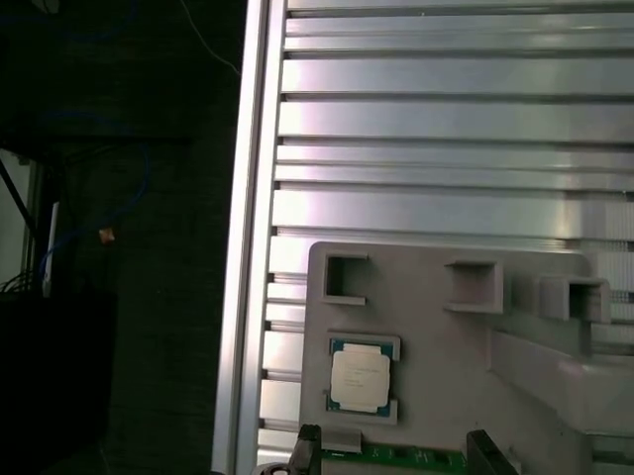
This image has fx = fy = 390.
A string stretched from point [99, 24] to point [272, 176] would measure 140.9 cm.
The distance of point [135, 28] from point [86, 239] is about 73.5 cm.
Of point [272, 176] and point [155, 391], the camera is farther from point [155, 391].
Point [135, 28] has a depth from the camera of 131.7 cm.
